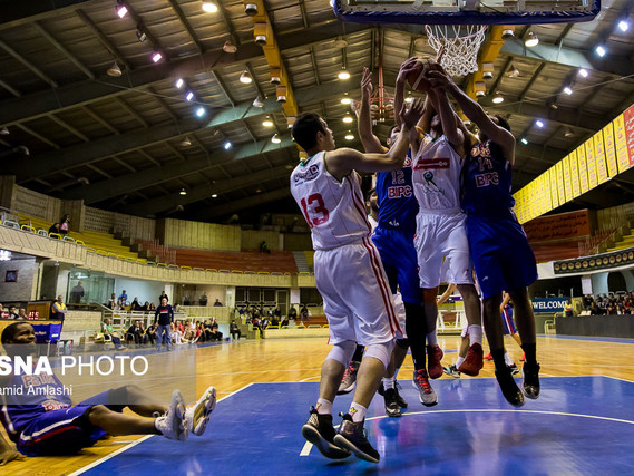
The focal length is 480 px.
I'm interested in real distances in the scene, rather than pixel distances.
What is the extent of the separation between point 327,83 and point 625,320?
45.8 ft

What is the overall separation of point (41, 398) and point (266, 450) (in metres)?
1.54

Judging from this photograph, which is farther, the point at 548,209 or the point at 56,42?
the point at 548,209

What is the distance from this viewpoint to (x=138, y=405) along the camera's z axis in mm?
3256

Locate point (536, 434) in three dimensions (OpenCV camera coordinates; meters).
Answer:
(1.45, 1.30, 3.23)

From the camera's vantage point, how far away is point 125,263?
23.6 m

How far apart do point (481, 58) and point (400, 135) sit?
1347 centimetres

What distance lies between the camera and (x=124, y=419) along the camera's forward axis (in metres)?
2.88

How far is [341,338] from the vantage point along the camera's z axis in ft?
9.99

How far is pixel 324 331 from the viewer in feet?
91.6

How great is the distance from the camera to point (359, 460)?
2.80 metres

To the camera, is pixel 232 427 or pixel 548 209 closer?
pixel 232 427

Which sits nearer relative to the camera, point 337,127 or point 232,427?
point 232,427

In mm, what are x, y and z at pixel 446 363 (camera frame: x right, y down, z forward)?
(2150, 2098, 8108)

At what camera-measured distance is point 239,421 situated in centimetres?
385

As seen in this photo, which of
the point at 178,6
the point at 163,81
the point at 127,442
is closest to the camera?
the point at 127,442

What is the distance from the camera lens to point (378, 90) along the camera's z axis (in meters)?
19.0

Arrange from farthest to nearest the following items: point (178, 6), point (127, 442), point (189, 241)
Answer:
point (189, 241), point (178, 6), point (127, 442)

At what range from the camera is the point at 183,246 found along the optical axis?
3100 centimetres

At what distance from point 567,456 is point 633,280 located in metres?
26.1

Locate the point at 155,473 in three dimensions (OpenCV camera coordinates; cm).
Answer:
(-86, 125, 255)

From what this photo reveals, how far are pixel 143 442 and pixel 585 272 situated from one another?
24.3 metres

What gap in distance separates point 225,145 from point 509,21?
790 inches
